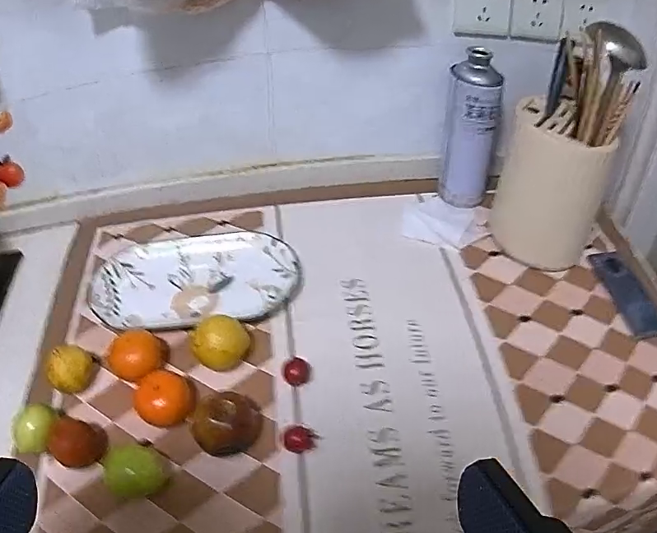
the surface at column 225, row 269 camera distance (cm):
67
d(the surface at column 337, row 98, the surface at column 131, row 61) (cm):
30
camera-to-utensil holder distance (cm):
60
